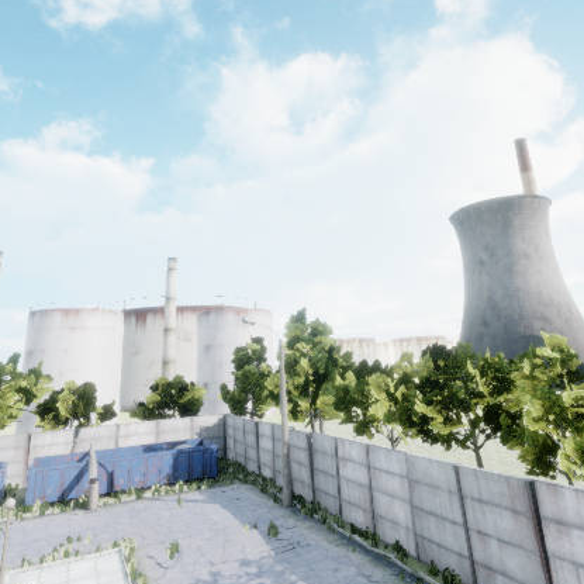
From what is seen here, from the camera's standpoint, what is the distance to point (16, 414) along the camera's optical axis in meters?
39.8

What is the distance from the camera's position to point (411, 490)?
60.7ft

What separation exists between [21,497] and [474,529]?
30.1m

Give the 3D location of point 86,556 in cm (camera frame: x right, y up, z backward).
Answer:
(-864, -1102, -2095)

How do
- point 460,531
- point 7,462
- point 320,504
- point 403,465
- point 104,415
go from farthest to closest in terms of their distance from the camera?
1. point 104,415
2. point 7,462
3. point 320,504
4. point 403,465
5. point 460,531

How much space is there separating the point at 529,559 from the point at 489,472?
231cm

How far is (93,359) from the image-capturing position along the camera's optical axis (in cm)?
6596

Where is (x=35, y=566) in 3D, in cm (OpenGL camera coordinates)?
(-1037, -1099, -2025)

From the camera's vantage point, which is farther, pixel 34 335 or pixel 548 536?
pixel 34 335

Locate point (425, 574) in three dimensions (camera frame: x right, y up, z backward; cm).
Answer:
(475, -983, -1717)

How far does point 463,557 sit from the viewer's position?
1615 centimetres

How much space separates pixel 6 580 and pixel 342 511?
14.1m

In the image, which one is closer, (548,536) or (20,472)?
(548,536)

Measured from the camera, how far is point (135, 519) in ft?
85.2

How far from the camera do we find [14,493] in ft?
108

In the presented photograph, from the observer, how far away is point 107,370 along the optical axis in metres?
67.7

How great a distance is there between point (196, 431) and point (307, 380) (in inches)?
593

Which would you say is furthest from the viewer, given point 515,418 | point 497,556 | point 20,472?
point 20,472

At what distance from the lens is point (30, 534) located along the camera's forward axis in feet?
81.6

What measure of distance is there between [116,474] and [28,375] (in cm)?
1586

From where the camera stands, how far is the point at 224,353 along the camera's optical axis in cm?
7423

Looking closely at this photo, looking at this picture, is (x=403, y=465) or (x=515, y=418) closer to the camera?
(x=403, y=465)

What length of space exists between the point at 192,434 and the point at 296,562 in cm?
2337
